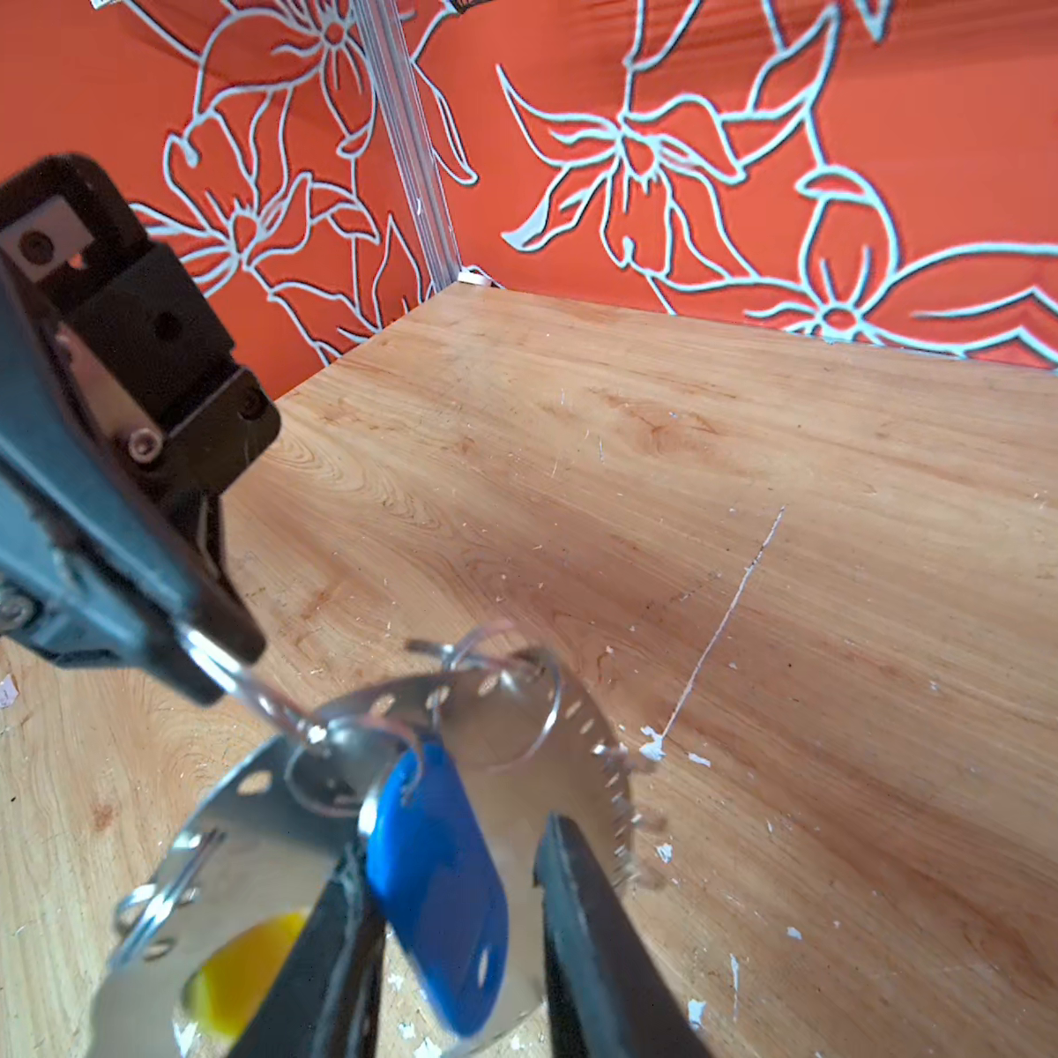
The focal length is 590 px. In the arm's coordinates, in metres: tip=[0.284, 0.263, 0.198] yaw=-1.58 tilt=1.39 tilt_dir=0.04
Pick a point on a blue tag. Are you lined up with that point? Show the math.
Blue tag: pixel (442, 905)
Going straight down, the gripper lands at: (457, 849)
Error right in the image ≈ 0.000 m
Error up in the image ≈ -0.010 m
Image right, in the arm's axes = (cos(yaw), sin(yaw)) = (cos(-1.58), sin(-1.58)) = (-0.009, -1.000)
Image up, in the arm's axes = (-sin(yaw), cos(yaw)) = (1.000, -0.009)
Move = error right × image right + error up × image up = 0.000 × (-0.009, -1.000) + (-0.010) × (1.000, -0.009) = (-0.010, 0.000) m
Target = tip + move = (0.284, 0.263) + (-0.010, 0.000) = (0.274, 0.263) m
Length of the move = √((-0.010)² + 0.000²) = 0.010 m
Lined up (within 0.02 m)? 0.010 < 0.02, so yes
